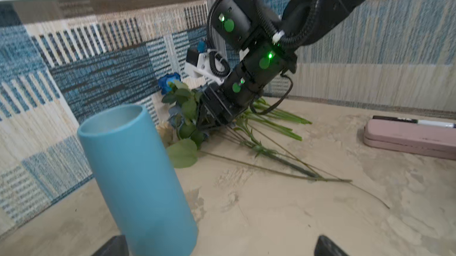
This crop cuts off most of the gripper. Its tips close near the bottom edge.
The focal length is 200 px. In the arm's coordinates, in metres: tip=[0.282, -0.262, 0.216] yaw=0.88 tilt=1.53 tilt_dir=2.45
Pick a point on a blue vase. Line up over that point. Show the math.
Blue vase: at (131, 166)
Going straight down, the gripper lands: below the picture
Gap right in the picture ≈ -0.094 m
Gap up in the picture ≈ 0.109 m
Picture right, in the arm's axes = (cos(yaw), sin(yaw)) = (cos(0.88), sin(0.88)) = (0.637, 0.771)
Picture up, in the arm's axes = (-sin(yaw), cos(yaw)) = (-0.771, 0.637)
Move = gap right × picture right + gap up × picture up = -0.094 × (0.637, 0.771) + 0.109 × (-0.771, 0.637) = (-0.144, -0.003) m
Goal = tip + move = (0.282, -0.262) + (-0.144, -0.003) = (0.138, -0.265) m
Length of the move = √((-0.144)² + (-0.003)²) = 0.144 m
Lined up before the move (within 0.02 m)? 0.144 ≥ 0.02, so no
